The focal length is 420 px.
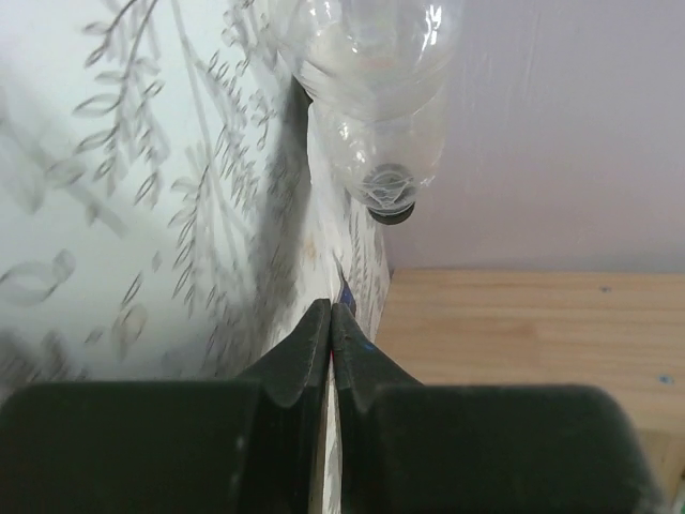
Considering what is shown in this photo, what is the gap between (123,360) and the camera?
8.3cm

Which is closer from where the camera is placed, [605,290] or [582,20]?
[582,20]

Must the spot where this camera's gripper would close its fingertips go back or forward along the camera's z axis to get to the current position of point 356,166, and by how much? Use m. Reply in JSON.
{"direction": "forward", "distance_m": 0.041}

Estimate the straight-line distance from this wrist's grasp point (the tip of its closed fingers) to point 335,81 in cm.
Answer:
8.5

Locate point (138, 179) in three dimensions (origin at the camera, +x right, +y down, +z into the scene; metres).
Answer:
(-0.041, -0.017, 0.087)

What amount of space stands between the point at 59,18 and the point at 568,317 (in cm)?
40.3

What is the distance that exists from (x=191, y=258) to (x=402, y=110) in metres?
0.11

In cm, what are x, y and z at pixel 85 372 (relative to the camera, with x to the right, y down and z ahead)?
(-4.5, 2.0, 7.4)

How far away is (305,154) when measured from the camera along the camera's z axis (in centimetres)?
18.5

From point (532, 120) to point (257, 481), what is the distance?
35.8cm

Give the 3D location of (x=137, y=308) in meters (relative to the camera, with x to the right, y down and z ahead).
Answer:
(-0.041, 0.010, 0.087)

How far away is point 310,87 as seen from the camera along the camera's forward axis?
0.528 ft

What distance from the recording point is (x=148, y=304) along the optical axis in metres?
0.09

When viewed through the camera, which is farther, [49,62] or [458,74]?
[458,74]

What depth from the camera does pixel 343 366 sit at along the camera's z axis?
8.8 cm

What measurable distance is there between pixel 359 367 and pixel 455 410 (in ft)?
0.18

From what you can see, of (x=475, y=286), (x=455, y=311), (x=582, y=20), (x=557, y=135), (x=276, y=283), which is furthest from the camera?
(x=475, y=286)

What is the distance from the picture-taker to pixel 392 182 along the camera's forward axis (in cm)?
19.4

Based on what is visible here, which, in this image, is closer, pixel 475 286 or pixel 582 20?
pixel 582 20

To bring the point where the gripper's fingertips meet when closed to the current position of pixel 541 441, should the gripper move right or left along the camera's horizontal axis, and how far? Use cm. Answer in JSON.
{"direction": "right", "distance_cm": 1.6}

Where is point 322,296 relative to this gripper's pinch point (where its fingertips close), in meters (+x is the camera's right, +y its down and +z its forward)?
(-0.004, 0.000, 0.062)

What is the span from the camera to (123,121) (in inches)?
3.26

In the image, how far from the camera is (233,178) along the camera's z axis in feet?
0.41

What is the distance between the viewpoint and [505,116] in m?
0.33

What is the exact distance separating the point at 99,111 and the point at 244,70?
0.06 metres

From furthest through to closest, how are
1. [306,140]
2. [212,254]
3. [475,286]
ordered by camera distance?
[475,286] → [306,140] → [212,254]

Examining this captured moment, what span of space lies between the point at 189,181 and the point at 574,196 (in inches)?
14.96
